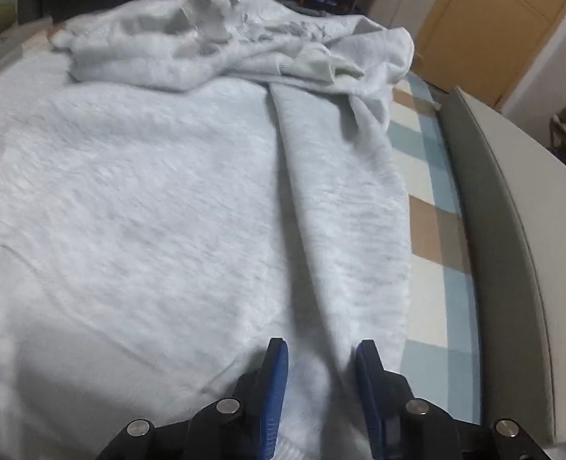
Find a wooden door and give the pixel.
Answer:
(500, 11)

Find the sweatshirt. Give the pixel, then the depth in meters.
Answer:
(166,222), 0.141 meters

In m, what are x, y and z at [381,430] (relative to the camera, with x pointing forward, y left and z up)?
(0.063, -0.024, -0.051)

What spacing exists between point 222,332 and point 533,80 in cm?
247.5

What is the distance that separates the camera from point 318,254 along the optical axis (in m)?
0.132

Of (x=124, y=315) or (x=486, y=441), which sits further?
(x=124, y=315)

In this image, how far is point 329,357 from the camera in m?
0.112

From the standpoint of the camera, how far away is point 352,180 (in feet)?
0.573

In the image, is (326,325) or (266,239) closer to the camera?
(326,325)

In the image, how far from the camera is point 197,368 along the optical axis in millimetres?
103

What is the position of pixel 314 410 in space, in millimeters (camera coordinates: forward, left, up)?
(100, -11, -67)

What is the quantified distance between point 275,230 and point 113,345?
0.304ft

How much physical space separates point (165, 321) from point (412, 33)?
1674mm

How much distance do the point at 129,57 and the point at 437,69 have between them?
2132 mm

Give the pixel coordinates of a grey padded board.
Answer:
[535,247]

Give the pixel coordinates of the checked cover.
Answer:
[431,222]

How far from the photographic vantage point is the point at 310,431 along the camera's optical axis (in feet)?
0.312

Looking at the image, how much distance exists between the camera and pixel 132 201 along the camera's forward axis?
14.5 centimetres

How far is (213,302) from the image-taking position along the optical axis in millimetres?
121

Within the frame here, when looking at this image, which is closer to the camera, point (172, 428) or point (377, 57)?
point (172, 428)

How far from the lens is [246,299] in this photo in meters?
0.124
